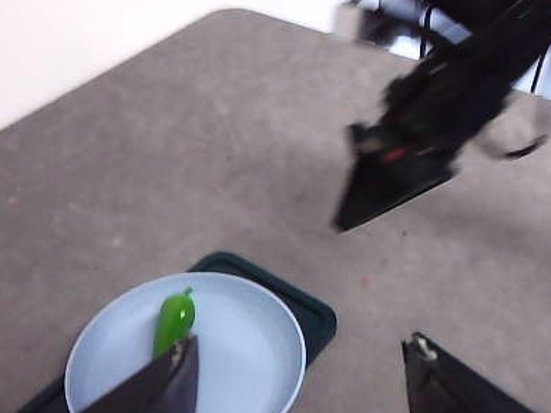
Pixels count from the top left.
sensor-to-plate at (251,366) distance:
57.5 centimeters
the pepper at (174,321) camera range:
60.1 centimeters
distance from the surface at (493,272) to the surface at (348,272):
15.1 centimeters
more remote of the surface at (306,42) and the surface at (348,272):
the surface at (306,42)
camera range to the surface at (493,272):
66.1 centimeters
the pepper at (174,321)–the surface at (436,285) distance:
26.3 centimeters
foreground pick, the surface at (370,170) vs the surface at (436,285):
the surface at (370,170)
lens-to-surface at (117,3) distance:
96.6 centimeters
